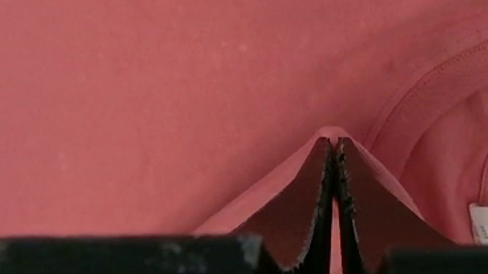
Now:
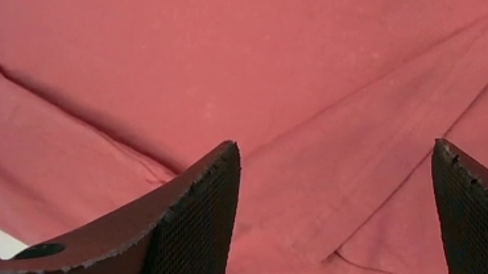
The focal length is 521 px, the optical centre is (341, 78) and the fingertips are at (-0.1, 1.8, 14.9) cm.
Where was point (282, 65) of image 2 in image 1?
[132, 86]
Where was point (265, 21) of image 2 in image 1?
[91, 36]
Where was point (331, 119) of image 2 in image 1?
[213, 140]
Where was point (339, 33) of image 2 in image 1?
[189, 30]
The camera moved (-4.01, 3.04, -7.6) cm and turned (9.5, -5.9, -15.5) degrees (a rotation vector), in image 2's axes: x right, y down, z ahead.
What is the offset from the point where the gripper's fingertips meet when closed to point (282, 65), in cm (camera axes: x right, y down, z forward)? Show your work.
Same point in image 1: (132, 86)
Lens distortion: small
Corrected for the turn = (132, 86) rotated by (-9.5, 5.9, 15.5) degrees = (184, 123)
Parallax in x = 184 − 282 = -98 px
Pixels from centre = 184 − 341 = -157 px
Depth = (focal length × move right − pixels from centre × move ahead) / parallax = (521 × (-4.01) − (-157) × (-7.6)) / (-98) = (-2089.21 − 1193.2) / (-98) = -3282.41 / (-98) = 33.5 cm
Right of the camera = (x − centre x) × depth / focal length = (282 − 341) × 33.5 / 521 = -3.8 cm
Down from the camera = (y − centre y) × depth / focal length = (65 − 78) × 33.5 / 521 = -0.8 cm
From the fingertips = (right, down, depth) − fingertips = (-3.8, -0.8, 33.5) − (-0.1, 1.8, 14.9) = (-3.7, -2.6, 18.6) cm
Between the fingers? no
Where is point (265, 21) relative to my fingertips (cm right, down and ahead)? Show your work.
Same point in image 1: (91, 36)
Lens distortion: small
Corrected for the turn = (91, 36) rotated by (-9.5, 5.9, 15.5) degrees = (163, 66)
Parallax in x = 163 − 265 = -102 px
Pixels from centre = 163 − 341 = -178 px
Depth = (focal length × move right − pixels from centre × move ahead) / parallax = (521 × (-4.01) − (-178) × (-7.6)) / (-102) = (-2089.21 − 1352.8) / (-102) = -3442.01 / (-102) = 33.7 cm
Right of the camera = (x − centre x) × depth / focal length = (265 − 341) × 33.7 / 521 = -4.9 cm
Down from the camera = (y − centre y) × depth / focal length = (21 − 78) × 33.7 / 521 = -3.7 cm
From the fingertips = (right, down, depth) − fingertips = (-4.9, -3.7, 33.7) − (-0.1, 1.8, 14.9) = (-4.8, -5.5, 18.8) cm
Between the fingers? no
